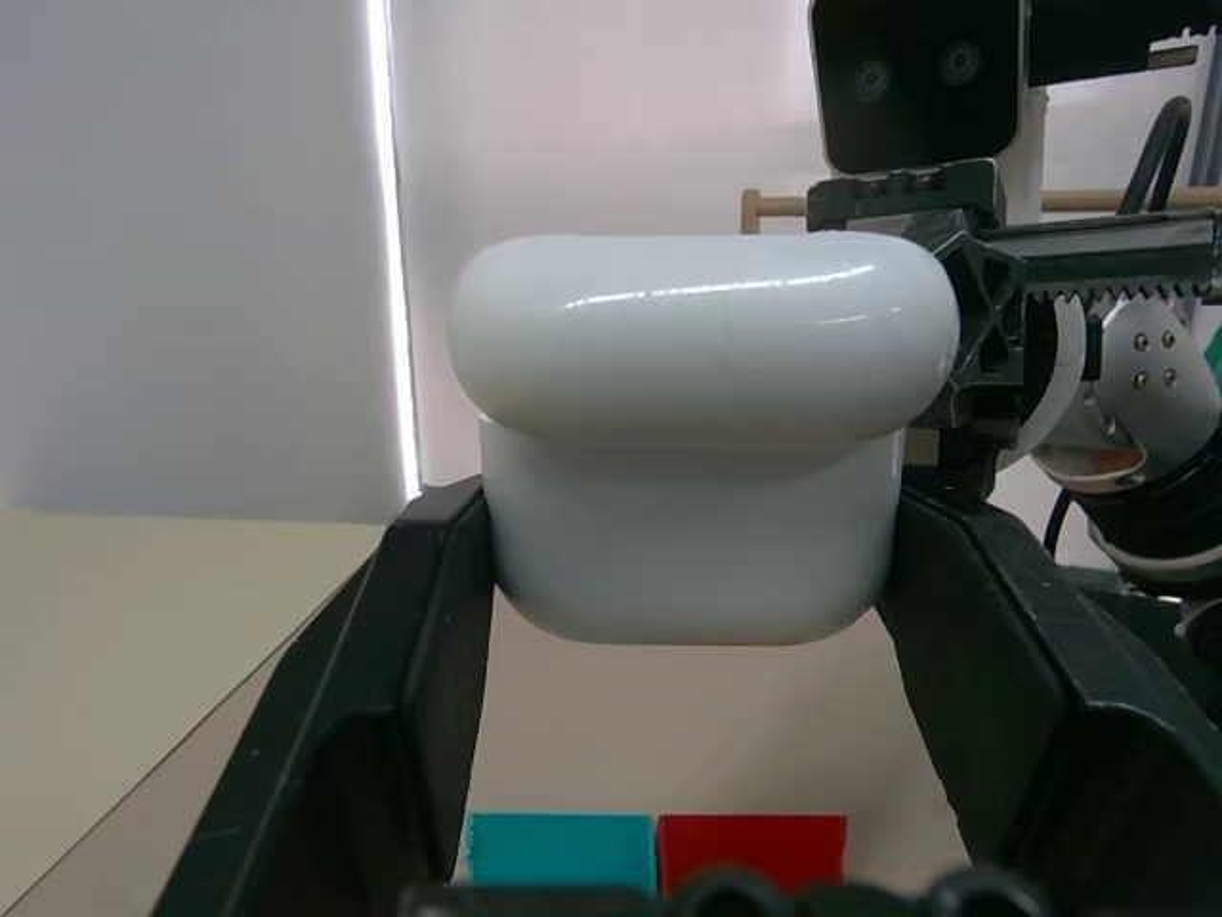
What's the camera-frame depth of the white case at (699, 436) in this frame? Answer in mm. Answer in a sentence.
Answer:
Along the camera's viewing axis, the white case at (699, 436) is 77 millimetres out.
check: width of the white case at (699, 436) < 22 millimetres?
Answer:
Nope
